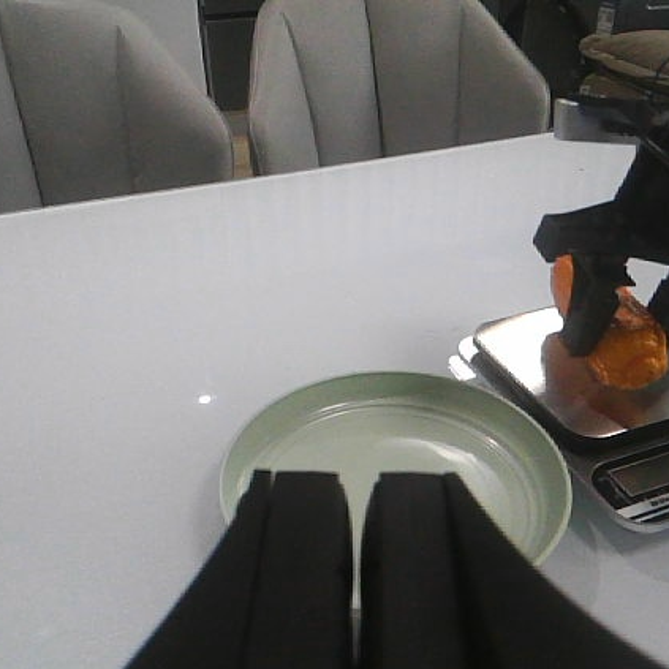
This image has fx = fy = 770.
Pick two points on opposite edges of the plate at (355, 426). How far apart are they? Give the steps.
Actual size ≈ 19.5 cm
Opposite edges: (232, 446), (569, 476)
Apparent size = √((569 − 232)² + (476 − 446)²) = 338 px
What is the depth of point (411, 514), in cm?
10.3
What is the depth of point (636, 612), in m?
0.394
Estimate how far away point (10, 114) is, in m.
1.054
